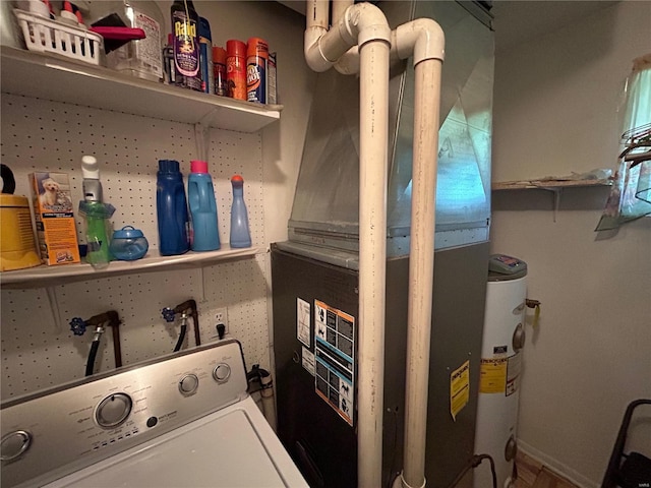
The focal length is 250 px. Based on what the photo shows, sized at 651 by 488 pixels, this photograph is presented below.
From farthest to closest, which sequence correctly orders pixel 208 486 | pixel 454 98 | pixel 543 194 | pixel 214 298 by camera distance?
1. pixel 543 194
2. pixel 214 298
3. pixel 454 98
4. pixel 208 486

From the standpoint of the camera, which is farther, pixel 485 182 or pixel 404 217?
pixel 485 182

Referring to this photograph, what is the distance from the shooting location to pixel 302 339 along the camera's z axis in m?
0.96

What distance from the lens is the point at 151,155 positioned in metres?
0.90

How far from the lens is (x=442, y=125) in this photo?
2.83 feet

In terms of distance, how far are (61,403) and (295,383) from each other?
704mm

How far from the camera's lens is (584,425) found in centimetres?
140

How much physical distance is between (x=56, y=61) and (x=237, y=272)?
80 centimetres

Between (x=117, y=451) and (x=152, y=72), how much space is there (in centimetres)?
103

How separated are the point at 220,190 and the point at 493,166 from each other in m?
1.65

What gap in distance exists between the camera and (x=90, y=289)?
831 millimetres

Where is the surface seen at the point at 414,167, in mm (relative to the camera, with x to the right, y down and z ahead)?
(246, -212, 703)

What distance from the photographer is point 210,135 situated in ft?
3.31

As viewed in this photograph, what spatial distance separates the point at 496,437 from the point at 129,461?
150cm

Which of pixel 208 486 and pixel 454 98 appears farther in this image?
pixel 454 98

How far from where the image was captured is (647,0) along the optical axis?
3.54 ft

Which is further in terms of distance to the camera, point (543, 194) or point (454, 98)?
point (543, 194)

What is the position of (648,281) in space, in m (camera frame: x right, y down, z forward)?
(1.47, 0.17, 1.16)

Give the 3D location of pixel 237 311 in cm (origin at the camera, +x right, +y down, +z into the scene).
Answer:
(-40, 30, 115)

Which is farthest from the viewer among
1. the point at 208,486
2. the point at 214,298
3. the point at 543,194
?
the point at 543,194

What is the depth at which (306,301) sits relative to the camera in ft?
2.96

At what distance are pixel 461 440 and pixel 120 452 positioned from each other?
1255mm

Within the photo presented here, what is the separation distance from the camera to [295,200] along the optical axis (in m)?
1.20
